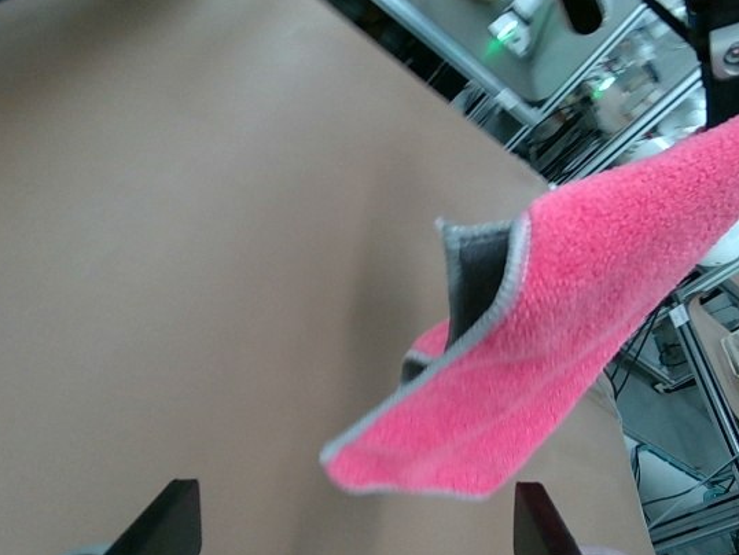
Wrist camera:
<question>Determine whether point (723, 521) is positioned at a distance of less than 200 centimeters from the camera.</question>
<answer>Yes.</answer>
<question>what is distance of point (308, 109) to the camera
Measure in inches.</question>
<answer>40.5 inches.</answer>
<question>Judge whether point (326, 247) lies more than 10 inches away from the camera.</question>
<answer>Yes.</answer>
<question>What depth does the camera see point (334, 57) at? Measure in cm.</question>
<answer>125.7 centimeters.</answer>
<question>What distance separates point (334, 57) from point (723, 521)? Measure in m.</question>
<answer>1.612 meters.</answer>
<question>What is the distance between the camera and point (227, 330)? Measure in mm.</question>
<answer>609 millimeters.</answer>
